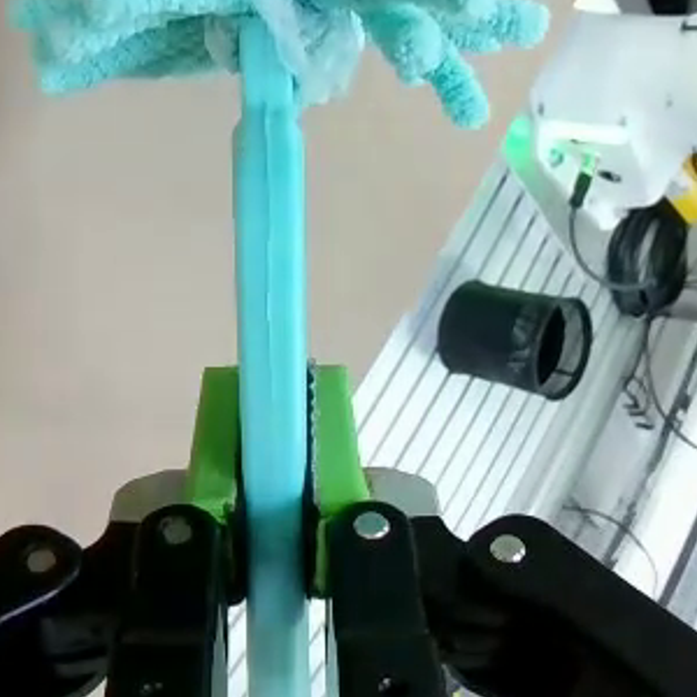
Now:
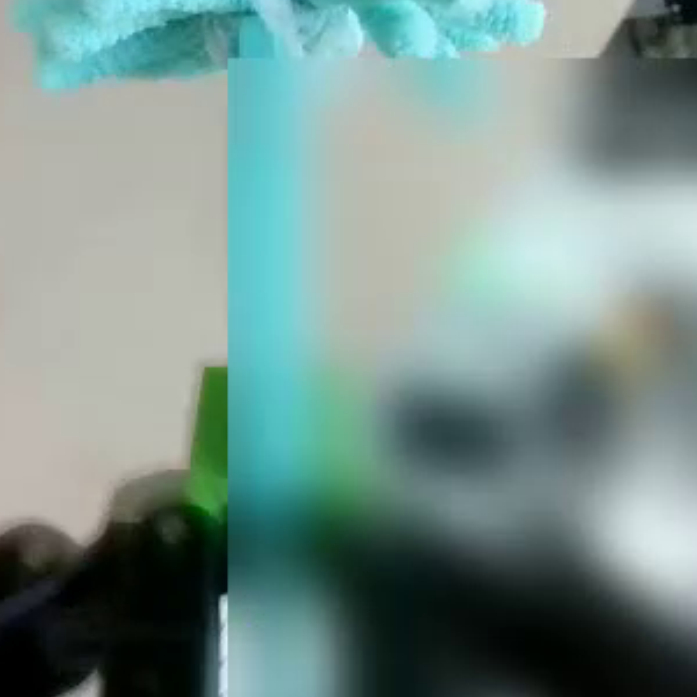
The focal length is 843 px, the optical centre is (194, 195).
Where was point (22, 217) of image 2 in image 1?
out of view
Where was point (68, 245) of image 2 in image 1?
out of view
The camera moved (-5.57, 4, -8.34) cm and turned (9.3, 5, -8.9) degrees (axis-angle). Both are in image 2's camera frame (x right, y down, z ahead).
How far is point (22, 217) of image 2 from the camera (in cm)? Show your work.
In image 1: out of view, so can't triangulate
Depth by eye: about 36.3 cm
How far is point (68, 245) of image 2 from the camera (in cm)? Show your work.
In image 1: out of view, so can't triangulate
Depth by eye: about 37.7 cm
